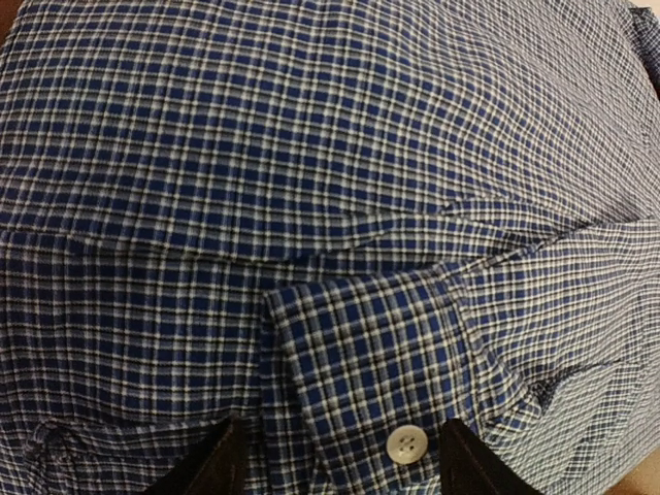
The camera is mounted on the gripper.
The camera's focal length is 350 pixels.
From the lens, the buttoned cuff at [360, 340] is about 96mm away.
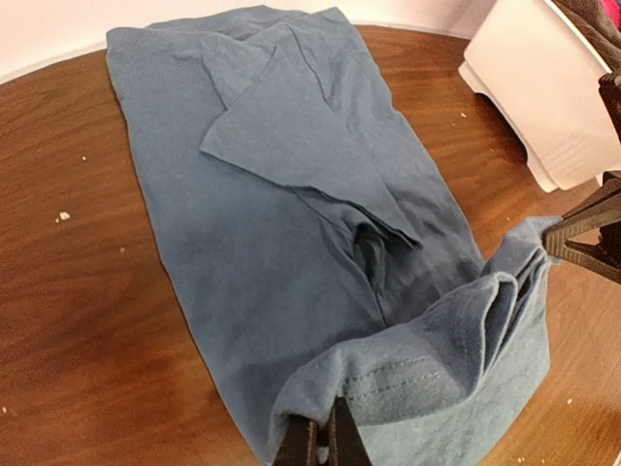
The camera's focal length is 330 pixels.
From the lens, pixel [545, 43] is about 258mm away.
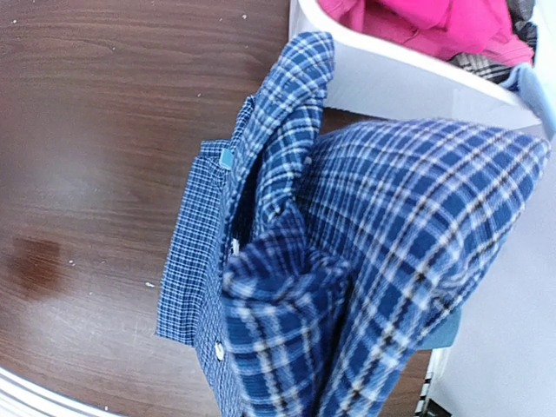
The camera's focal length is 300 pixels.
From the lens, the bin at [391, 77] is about 214mm away.
